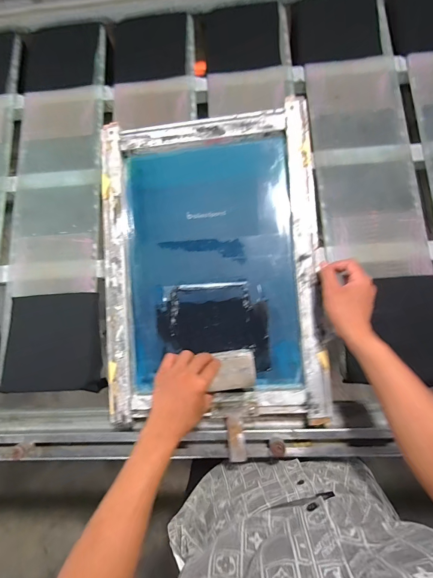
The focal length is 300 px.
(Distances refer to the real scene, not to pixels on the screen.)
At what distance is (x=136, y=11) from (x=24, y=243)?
643mm

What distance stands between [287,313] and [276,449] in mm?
227

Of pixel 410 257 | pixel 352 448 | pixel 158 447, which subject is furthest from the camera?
pixel 410 257

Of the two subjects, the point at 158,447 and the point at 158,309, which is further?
the point at 158,309

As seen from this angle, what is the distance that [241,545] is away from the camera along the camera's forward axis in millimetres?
294

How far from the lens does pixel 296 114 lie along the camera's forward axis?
52.3 cm

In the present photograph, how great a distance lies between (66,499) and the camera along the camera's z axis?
46.23 inches

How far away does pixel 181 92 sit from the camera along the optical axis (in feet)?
2.230

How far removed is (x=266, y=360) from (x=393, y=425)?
0.216m

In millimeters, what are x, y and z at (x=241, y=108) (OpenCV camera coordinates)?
(56, -399, 658)

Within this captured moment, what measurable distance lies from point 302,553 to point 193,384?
213 mm

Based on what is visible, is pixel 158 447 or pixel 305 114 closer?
pixel 158 447

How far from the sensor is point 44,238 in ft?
2.115

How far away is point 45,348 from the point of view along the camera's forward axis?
0.604 metres

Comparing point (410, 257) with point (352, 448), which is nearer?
point (352, 448)

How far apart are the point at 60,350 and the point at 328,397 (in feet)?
1.695

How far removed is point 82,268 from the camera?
62.6 cm

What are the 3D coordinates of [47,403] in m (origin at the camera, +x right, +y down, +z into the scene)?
(-0.728, 0.491, 1.282)

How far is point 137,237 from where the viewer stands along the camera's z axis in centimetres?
57.9

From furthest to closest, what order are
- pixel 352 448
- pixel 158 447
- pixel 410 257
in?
1. pixel 410 257
2. pixel 352 448
3. pixel 158 447

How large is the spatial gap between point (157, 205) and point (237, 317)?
264 mm

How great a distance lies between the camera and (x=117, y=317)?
1.812 ft

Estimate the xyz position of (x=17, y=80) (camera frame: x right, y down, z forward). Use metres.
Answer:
(-0.480, -0.503, 0.719)
